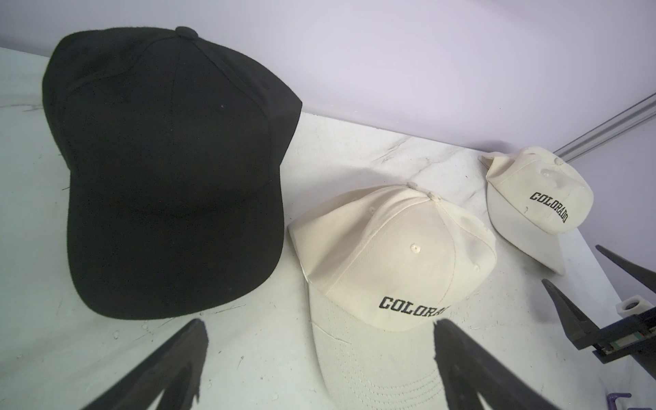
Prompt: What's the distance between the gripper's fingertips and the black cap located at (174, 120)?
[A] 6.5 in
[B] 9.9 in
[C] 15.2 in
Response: A

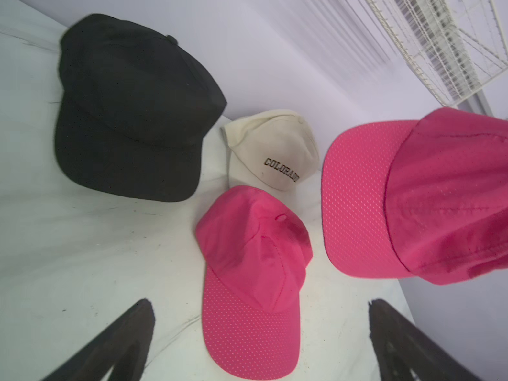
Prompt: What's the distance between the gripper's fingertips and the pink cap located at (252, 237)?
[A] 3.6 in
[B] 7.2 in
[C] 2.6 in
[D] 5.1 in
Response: B

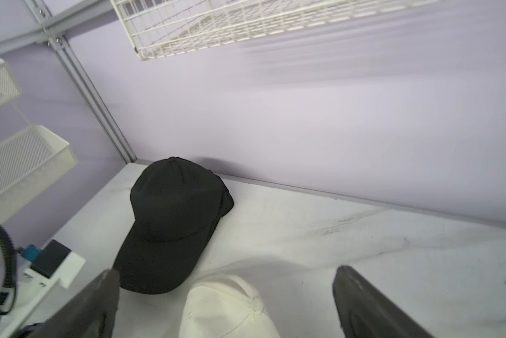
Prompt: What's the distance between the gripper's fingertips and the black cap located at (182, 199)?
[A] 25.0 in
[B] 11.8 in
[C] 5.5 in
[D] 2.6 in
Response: B

